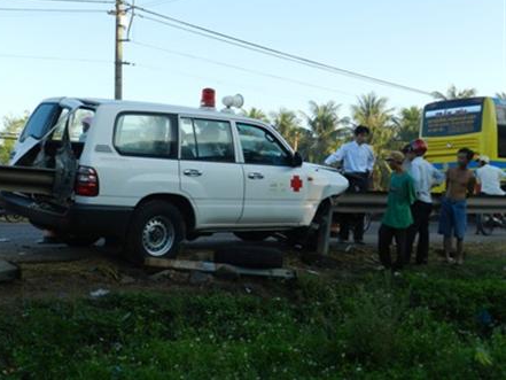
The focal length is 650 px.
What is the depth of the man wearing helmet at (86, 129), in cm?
732.2
